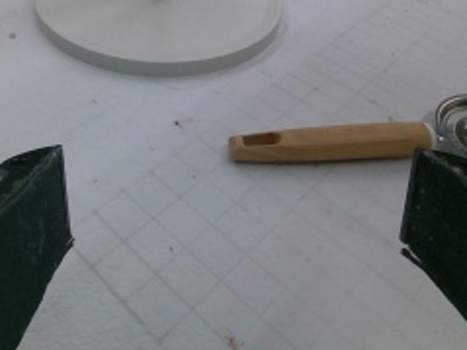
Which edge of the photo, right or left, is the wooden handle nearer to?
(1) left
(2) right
2
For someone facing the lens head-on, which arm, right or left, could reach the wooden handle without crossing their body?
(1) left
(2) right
1
